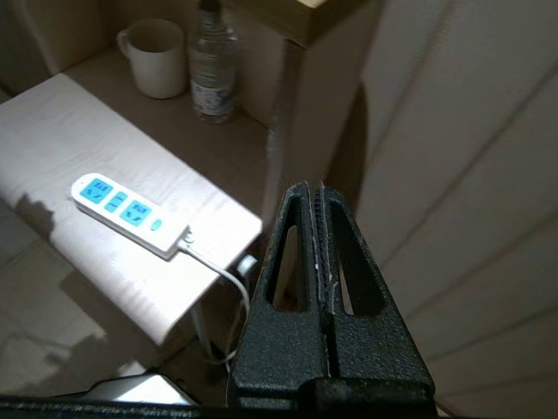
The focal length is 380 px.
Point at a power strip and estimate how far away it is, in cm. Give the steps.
Pixel: (107, 201)
Edge pixels: (117, 231), (138, 194)
Size in the image = sqrt((138 - 117)^2 + (231 - 194)^2) = 43 px
Real size ≈ 6.0 cm
Distance = focal length * real size / size in the image = 380 * 6.0 / 43 = 53.0 cm
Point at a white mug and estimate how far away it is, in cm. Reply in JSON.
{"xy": [151, 41], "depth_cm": 63.3}
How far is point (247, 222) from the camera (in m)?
0.550
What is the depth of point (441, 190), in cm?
54.0
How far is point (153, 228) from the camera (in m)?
0.502
